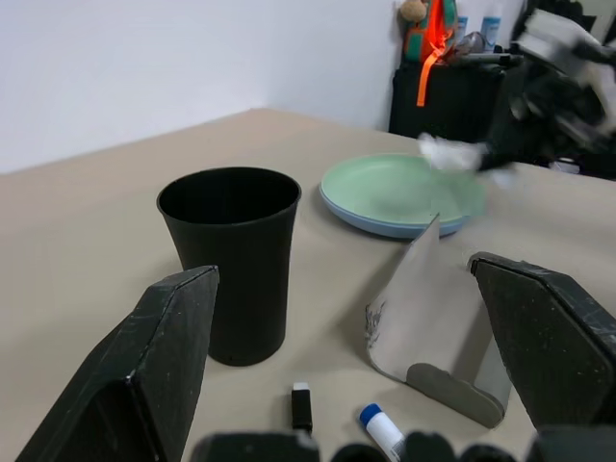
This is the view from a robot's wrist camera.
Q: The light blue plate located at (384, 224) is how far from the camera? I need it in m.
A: 0.387 metres
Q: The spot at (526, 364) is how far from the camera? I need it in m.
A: 0.080 metres
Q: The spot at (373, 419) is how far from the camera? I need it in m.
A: 0.213 metres
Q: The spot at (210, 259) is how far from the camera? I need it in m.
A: 0.202 metres
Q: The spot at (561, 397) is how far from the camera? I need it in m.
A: 0.069 metres
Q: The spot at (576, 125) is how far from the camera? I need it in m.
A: 0.299 metres
